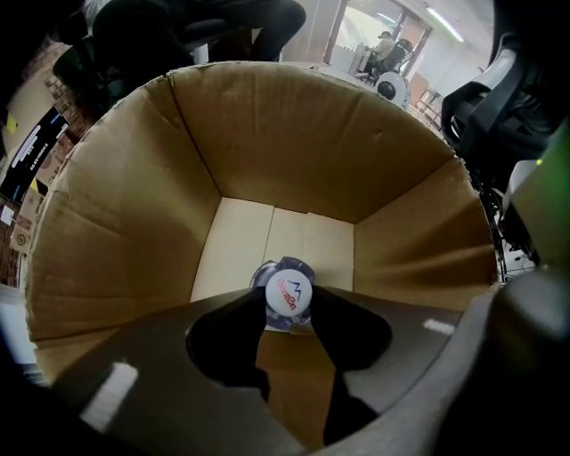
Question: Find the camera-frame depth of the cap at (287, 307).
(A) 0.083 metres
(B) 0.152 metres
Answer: (A) 0.083 metres

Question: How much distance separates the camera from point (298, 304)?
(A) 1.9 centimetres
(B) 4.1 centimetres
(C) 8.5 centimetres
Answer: (C) 8.5 centimetres

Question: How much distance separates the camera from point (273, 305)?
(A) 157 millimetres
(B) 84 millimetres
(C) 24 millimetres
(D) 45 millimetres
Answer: (B) 84 millimetres

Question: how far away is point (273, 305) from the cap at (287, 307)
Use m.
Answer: 0.009 metres

